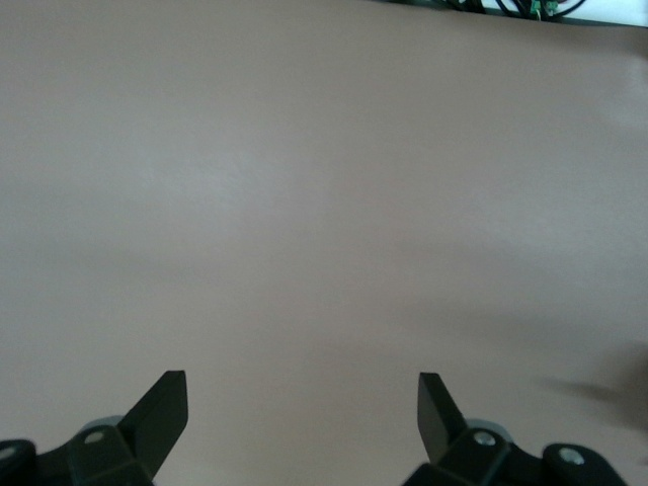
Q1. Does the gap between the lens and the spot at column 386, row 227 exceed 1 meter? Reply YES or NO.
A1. NO

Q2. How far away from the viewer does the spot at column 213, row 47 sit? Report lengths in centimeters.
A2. Looks like 51.9 centimeters.

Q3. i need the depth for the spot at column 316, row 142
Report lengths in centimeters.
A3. Looks like 51.9 centimeters.

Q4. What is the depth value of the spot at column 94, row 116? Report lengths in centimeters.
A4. Close to 53.8 centimeters.

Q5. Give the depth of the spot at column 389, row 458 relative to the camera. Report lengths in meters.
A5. Looks like 0.546 meters.

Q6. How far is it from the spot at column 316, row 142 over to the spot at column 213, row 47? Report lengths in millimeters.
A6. approx 188 millimeters

